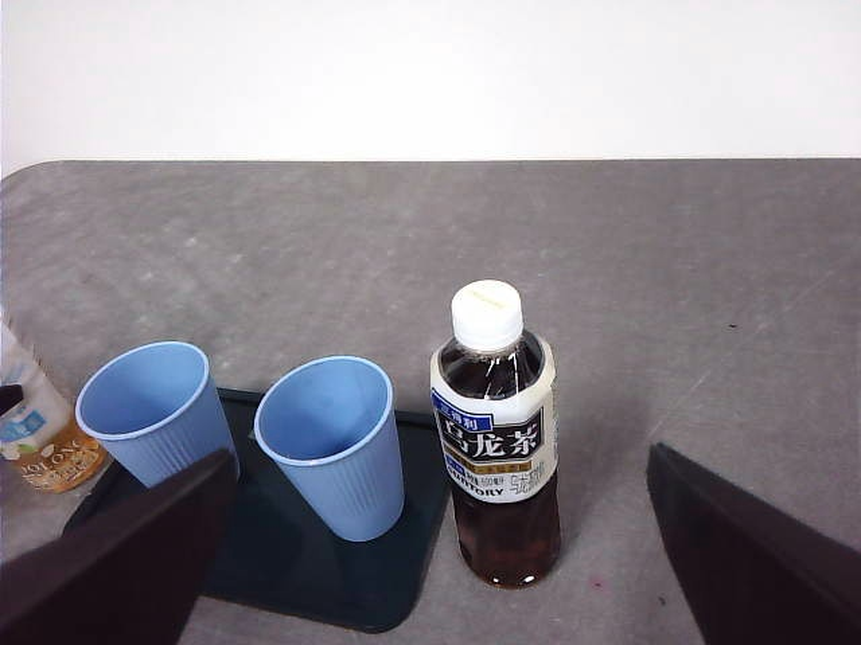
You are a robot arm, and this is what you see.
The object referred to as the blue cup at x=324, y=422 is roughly twelve centimetres long.
